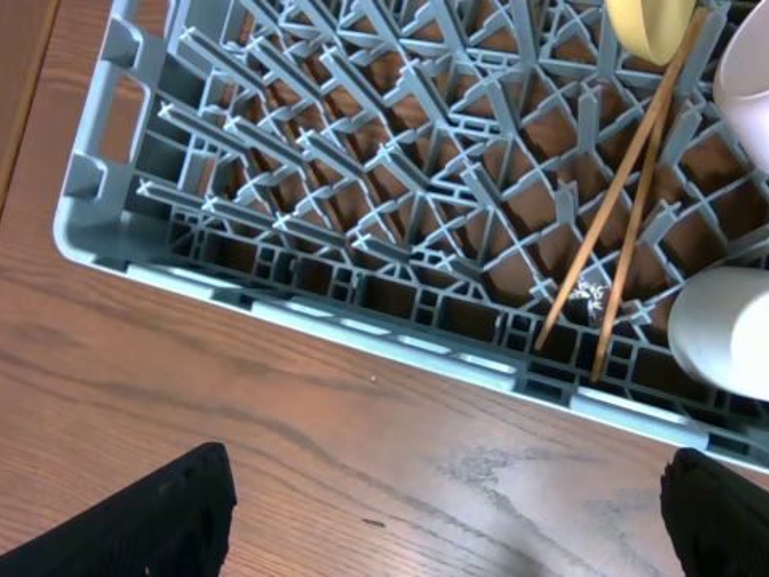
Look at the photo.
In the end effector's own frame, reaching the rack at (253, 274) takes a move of 15 centimeters left, 10 centimeters down and 30 centimeters forward.
